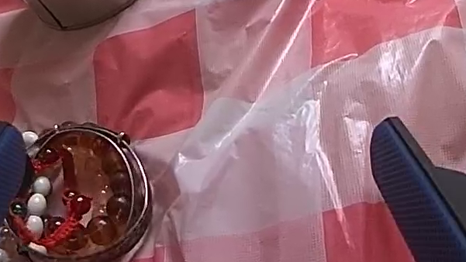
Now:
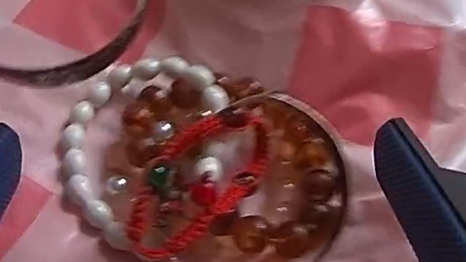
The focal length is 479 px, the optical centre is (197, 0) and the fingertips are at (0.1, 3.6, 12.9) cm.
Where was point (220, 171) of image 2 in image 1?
[43, 200]
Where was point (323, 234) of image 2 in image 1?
[126, 220]
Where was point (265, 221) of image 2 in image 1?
[85, 223]
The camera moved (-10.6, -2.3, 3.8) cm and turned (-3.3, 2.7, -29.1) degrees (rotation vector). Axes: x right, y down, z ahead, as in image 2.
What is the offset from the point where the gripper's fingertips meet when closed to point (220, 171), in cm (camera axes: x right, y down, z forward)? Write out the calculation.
In image 1: (43, 200)
Lens distortion: too large to triangulate
Depth ≈ 13.7 cm
Right of the camera ≈ 0.7 cm
Down from the camera ≈ 5.1 cm
Offset = (right, down, depth) - fingertips = (0.7, 5.1, 13.7) - (0.1, 3.6, 12.9) = (0.6, 1.5, 0.8) cm
Between the fingers? maybe
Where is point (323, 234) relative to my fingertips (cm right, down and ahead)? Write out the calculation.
In image 1: (126, 220)
Lens distortion: too large to triangulate
Depth ≈ 12.4 cm
Right of the camera ≈ 3.7 cm
Down from the camera ≈ 6.8 cm
Offset = (right, down, depth) - fingertips = (3.7, 6.8, 12.4) - (0.1, 3.6, 12.9) = (3.6, 3.2, -0.5) cm
Between the fingers? no
